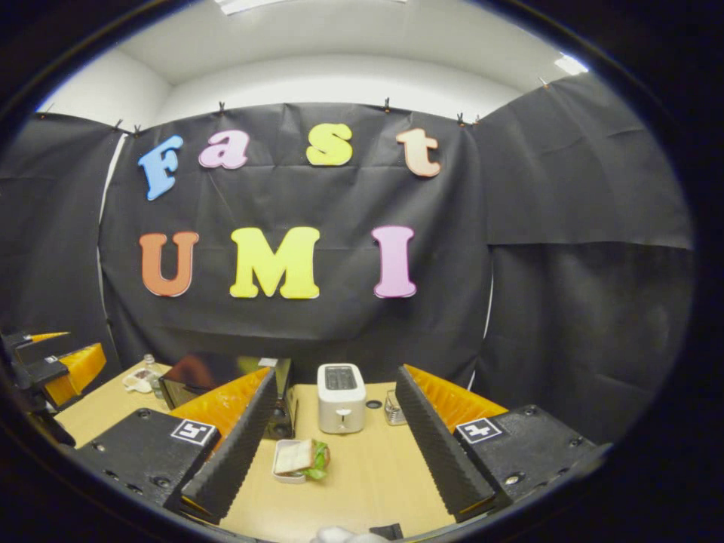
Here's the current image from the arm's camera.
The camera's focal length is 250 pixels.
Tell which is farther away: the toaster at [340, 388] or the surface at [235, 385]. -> The toaster at [340, 388] is deeper.
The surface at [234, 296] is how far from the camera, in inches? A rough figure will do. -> The surface at [234, 296] sits about 34 inches away.
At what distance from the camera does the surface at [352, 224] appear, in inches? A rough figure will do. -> Approximately 36 inches.
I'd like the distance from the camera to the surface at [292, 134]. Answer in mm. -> Its depth is about 875 millimetres.
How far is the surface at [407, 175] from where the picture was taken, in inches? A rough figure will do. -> Its depth is about 37 inches.
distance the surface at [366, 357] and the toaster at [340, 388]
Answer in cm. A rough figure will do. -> About 37 centimetres apart.
